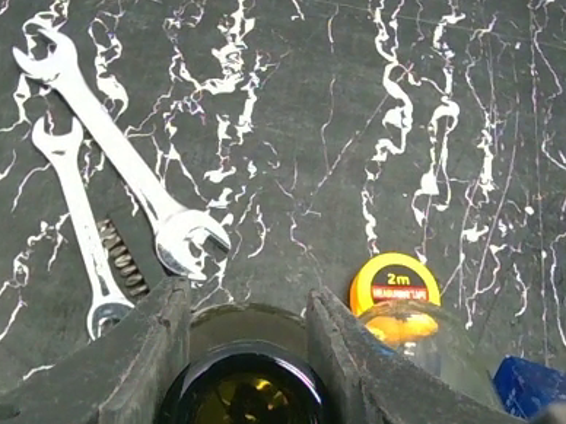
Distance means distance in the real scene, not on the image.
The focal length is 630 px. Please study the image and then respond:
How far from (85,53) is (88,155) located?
90 mm

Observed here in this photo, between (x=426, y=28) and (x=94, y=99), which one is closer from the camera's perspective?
(x=94, y=99)

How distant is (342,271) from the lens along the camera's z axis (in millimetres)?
431

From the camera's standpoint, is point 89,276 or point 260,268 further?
point 260,268

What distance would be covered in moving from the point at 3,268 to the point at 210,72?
0.211 m

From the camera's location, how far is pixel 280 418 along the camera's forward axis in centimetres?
11.6

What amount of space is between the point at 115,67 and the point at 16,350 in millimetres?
219

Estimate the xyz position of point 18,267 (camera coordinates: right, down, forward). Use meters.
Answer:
(-0.166, 0.035, 0.387)

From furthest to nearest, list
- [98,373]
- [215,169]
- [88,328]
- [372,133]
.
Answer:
1. [372,133]
2. [215,169]
3. [88,328]
4. [98,373]

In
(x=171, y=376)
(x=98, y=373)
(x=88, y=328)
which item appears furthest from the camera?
(x=88, y=328)

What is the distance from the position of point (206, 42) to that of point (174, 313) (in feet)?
1.320

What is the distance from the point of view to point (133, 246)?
401 millimetres

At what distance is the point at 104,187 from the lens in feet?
1.385

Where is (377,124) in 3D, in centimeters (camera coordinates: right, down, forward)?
(7.2, -6.7, 49.4)

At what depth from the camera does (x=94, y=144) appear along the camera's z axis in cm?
43.6

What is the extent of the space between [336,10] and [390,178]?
16.4 centimetres

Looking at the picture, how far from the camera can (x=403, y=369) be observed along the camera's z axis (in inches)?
3.74

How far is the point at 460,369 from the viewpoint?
38.1 centimetres

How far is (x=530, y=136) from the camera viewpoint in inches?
20.48

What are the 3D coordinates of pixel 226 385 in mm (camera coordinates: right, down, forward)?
(-10, 31, 112)

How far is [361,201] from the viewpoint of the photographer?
459 millimetres

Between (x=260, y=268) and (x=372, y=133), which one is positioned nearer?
(x=260, y=268)

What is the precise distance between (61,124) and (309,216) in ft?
0.609
